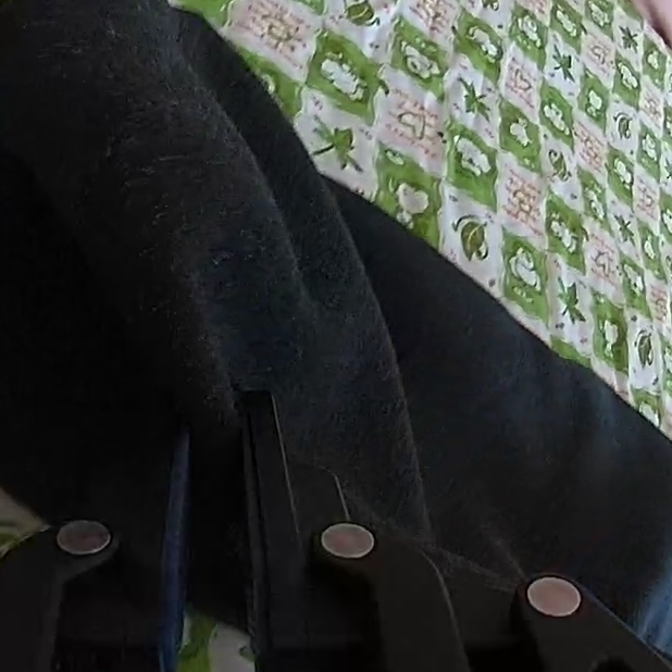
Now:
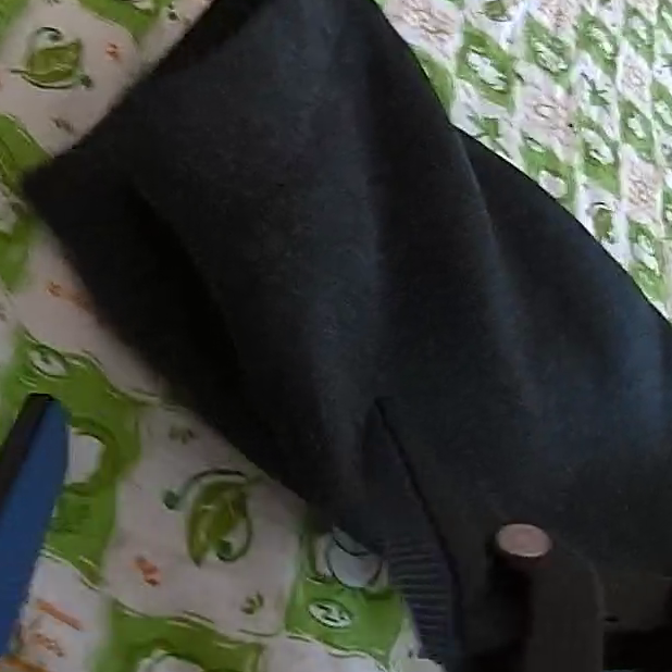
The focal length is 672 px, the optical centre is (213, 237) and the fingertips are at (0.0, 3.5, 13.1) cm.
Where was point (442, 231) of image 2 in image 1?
[258, 242]
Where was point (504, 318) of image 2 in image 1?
[330, 340]
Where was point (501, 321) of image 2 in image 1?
[327, 343]
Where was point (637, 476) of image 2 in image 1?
[514, 499]
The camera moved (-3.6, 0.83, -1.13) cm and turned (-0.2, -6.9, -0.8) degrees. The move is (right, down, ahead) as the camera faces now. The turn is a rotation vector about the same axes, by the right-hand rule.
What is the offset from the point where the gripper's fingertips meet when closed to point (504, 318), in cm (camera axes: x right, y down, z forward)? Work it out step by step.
Same point in image 1: (330, 340)
Lens distortion: too large to triangulate
Depth by eye ≈ 17.9 cm
Right of the camera ≈ 8.3 cm
Down from the camera ≈ 2.3 cm
From the fingertips = (right, down, depth) - fingertips = (8.3, 2.3, 17.9) - (0.0, 3.5, 13.1) = (8.3, -1.2, 4.8) cm
Between the fingers? no
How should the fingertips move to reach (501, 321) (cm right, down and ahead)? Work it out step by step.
Same point in image 1: (327, 343)
Lens distortion: too large to triangulate
Depth by eye ≈ 17.8 cm
Right of the camera ≈ 8.2 cm
Down from the camera ≈ 2.4 cm
From the fingertips = (right, down, depth) - fingertips = (8.2, 2.4, 17.8) - (0.0, 3.5, 13.1) = (8.2, -1.1, 4.7) cm
Between the fingers? no
